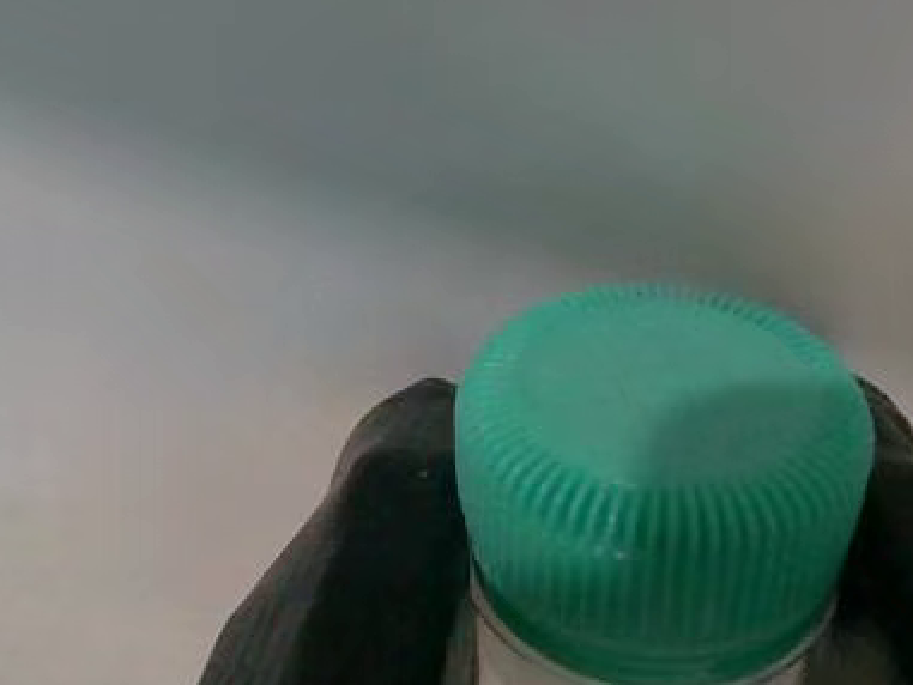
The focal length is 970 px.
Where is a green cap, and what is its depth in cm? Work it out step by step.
Position in the image: (667, 441)
Endpoints: (461, 487), (863, 487)
Size in pixels = 863 − 461 = 402 px
Real size ≈ 2.8 cm
Distance = focal length × real size ÷ size in pixels = 970 × 2.8 ÷ 402 = 6.8 cm
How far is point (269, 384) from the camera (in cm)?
10.1
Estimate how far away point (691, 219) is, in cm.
9.3
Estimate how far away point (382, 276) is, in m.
0.10
